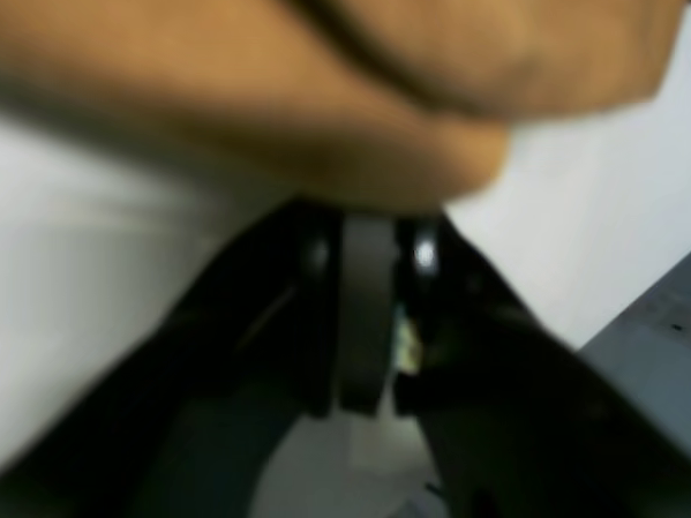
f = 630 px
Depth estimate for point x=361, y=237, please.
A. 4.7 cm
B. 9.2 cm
B
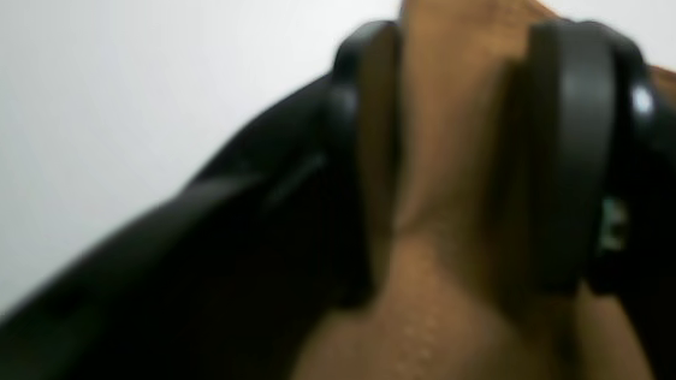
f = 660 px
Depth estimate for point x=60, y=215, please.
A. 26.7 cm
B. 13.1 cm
B
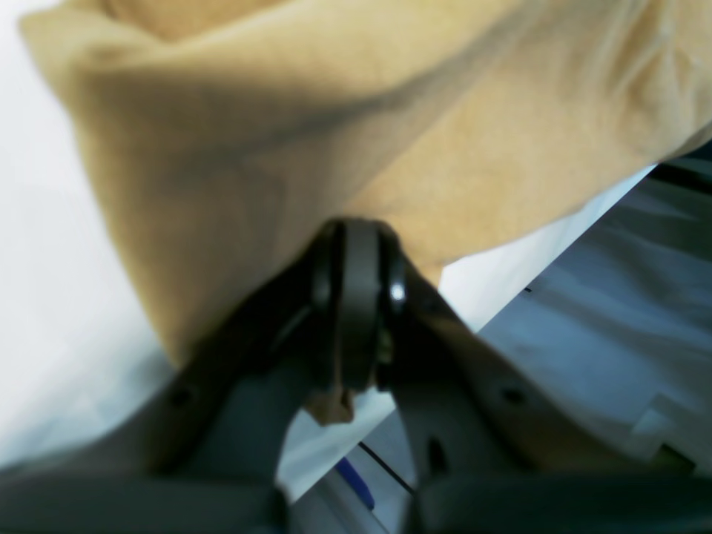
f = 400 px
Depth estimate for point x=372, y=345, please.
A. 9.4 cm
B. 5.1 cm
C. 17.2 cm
A
